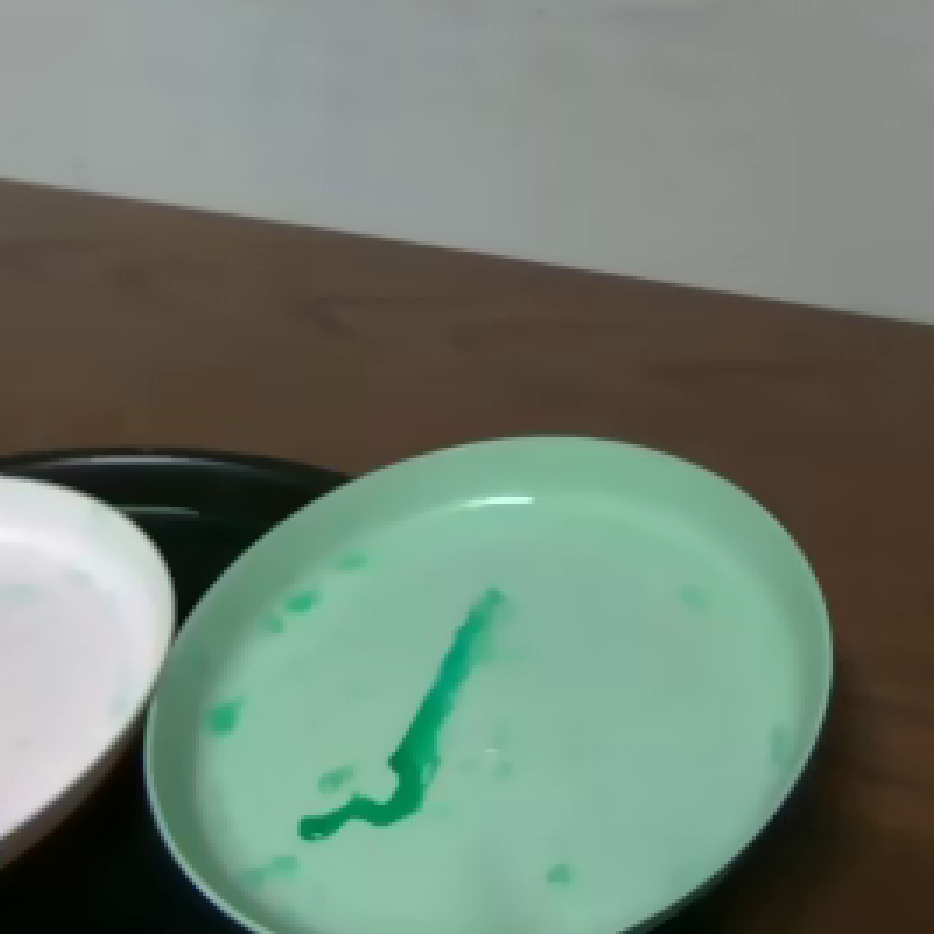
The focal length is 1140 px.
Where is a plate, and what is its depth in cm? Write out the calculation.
Pixel: (484, 718)
Edges: (152, 794), (828, 625)
Span in the image = √((828 − 152)² + (794 − 625)²) = 697 px
Real span ≈ 18.0 cm
Distance = focal length × real span ÷ span in the image = 1140 × 18.0 ÷ 697 = 29.4 cm
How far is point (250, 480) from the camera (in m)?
0.417
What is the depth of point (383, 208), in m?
0.676
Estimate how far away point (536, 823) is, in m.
0.283
